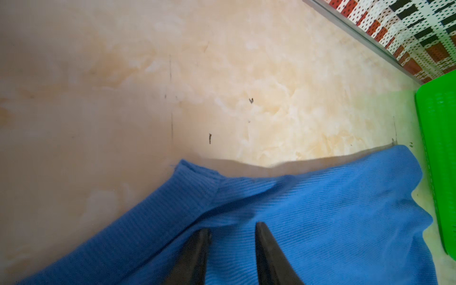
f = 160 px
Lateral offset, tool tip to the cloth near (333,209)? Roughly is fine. Roughly 10 cm right.
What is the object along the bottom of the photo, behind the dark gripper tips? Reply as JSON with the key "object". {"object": "blue cloth"}
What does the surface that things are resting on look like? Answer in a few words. Smooth, beige, with a mottled pattern
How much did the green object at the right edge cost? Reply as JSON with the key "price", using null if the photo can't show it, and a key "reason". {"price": null, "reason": "The photo doesn't show what it cost."}
